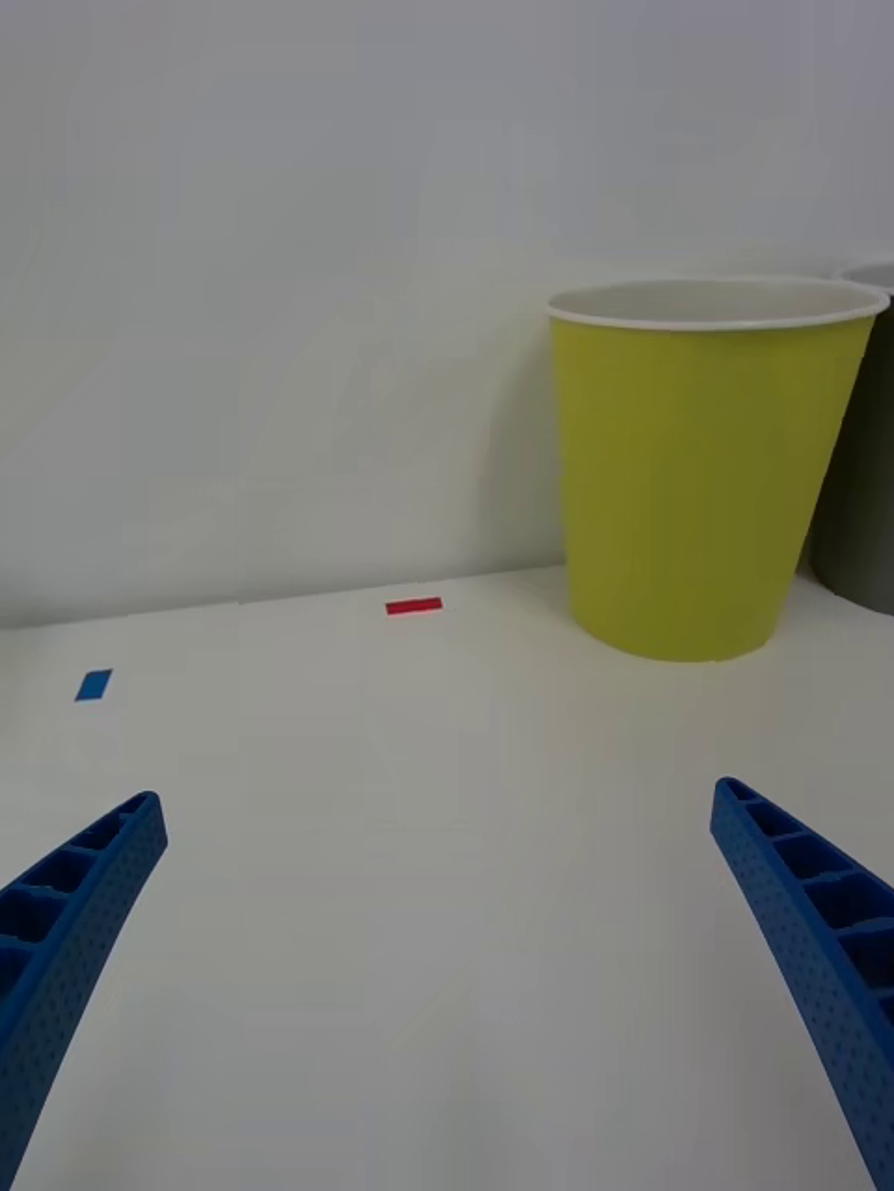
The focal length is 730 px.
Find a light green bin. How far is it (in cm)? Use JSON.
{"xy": [697, 484], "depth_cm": 43.3}
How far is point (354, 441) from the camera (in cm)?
57.4
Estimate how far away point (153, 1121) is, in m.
0.268
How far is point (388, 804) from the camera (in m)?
0.407
